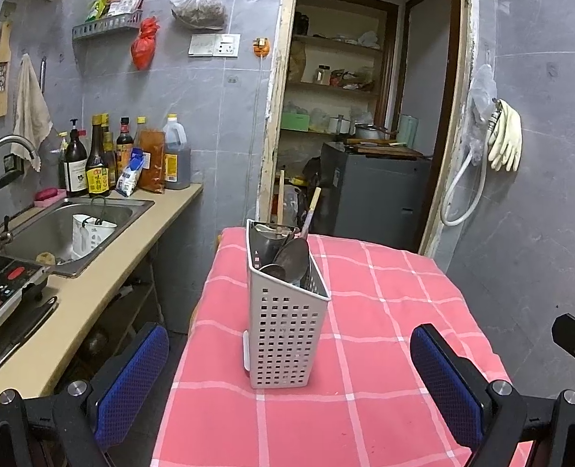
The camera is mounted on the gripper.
The distance from the camera to the open doorway at pixel column 370, row 112 is 210.2 centimetres.
Taking depth into account, the counter at pixel column 114, row 273 and the sink at pixel column 57, row 230 are 48.3 centimetres apart.
Out of the surface at column 292, row 292 and the surface at column 406, row 283, the one further from the camera is the surface at column 406, row 283.
Along the camera's viewing axis, the sink at pixel column 57, row 230 is 70.9 centimetres out.
Measured in 3D, the distance from the surface at column 465, row 167 to the open doorway at pixel column 370, row 112 is 140.8 centimetres.
